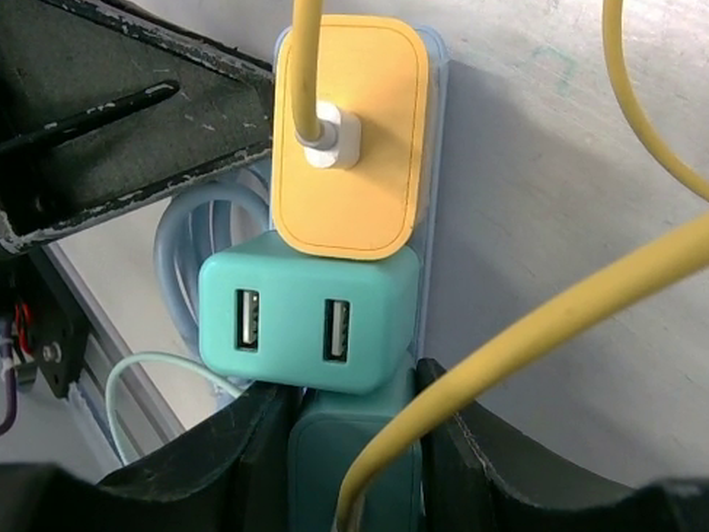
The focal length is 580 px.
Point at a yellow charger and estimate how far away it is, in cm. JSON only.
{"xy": [383, 184], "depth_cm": 10.3}
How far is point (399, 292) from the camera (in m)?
0.106
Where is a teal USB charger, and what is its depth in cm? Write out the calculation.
Location: (307, 325)
Opposite edges: (200, 299), (414, 325)
Apparent size = sqrt((414 - 200)^2 + (325 - 299)^2) = 216 px
Physical size ≈ 4.2 cm
Distance from the camera = focal length * physical size / apparent size = 580 * 4.2 / 216 = 11.3 cm
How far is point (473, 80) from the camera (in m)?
0.158
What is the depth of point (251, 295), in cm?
11.0
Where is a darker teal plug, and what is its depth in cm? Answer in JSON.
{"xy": [322, 454], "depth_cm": 11.5}
